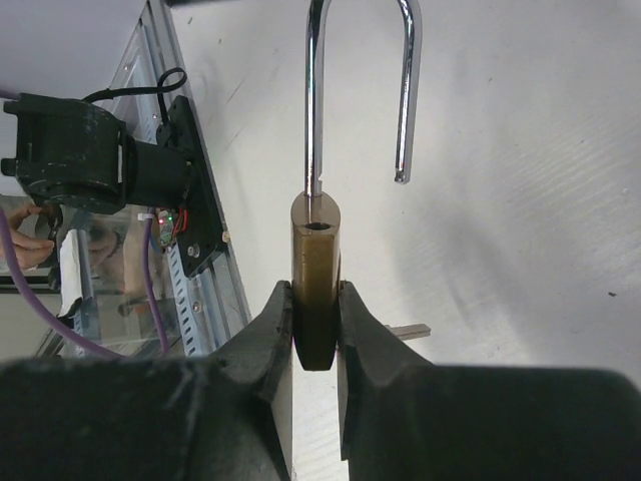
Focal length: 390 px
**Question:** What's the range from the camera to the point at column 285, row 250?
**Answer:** 29.7 cm from the camera.

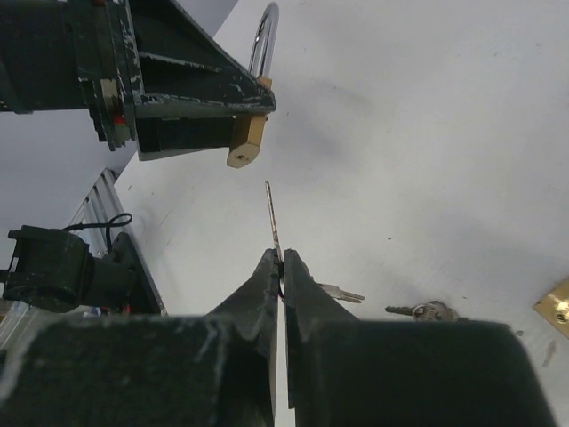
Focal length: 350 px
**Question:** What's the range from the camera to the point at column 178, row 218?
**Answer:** 46.4 cm from the camera.

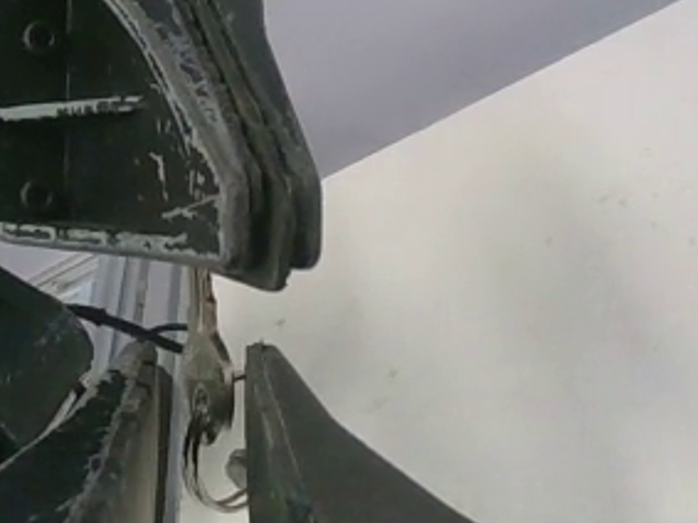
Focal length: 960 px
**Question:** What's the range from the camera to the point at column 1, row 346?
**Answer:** 41.3 cm from the camera.

